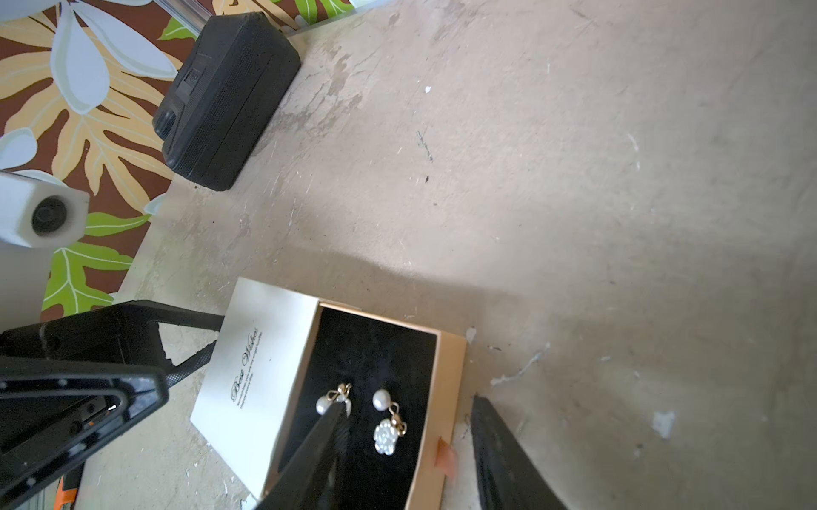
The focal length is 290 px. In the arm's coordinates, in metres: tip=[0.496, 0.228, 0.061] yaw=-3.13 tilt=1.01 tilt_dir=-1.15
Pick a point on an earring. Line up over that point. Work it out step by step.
Earring: pixel (389, 429)
Spot straight below the gripper: (436, 414)
Gap right in the picture ≈ -0.023 m
Gap up in the picture ≈ -0.006 m
Picture right, in the arm's axes = (cos(yaw), sin(yaw)) = (cos(-3.13), sin(-3.13)) = (-1.000, -0.012)
Picture up, in the arm's axes = (-sin(yaw), cos(yaw)) = (0.012, -1.000)
Move = gap right · picture right + gap up · picture up = -0.023 · (-1.000, -0.012) + (-0.006) · (0.012, -1.000) = (0.023, 0.006) m
Target = tip + move = (0.496, 0.228) + (0.023, 0.006) = (0.519, 0.234) m
Distance to move = √(0.023² + 0.006²) = 0.024 m
Lined up to begin with (within 0.02 m)? 0.024 ≥ 0.02, so no
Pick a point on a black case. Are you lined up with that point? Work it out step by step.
Black case: pixel (242, 64)
Spot straight below the gripper: (436, 414)
Gap right in the picture ≈ -0.203 m
Gap up in the picture ≈ 0.304 m
Picture right, in the arm's axes = (cos(yaw), sin(yaw)) = (cos(-3.13), sin(-3.13)) = (-1.000, -0.012)
Picture up, in the arm's axes = (-sin(yaw), cos(yaw)) = (0.012, -1.000)
Move = gap right · picture right + gap up · picture up = -0.203 · (-1.000, -0.012) + 0.304 · (0.012, -1.000) = (0.207, -0.302) m
Target = tip + move = (0.496, 0.228) + (0.207, -0.302) = (0.703, -0.074) m
Distance to move = √(0.207² + (-0.302)²) = 0.366 m
Lined up (within 0.02 m)? 0.366 ≥ 0.02, so no
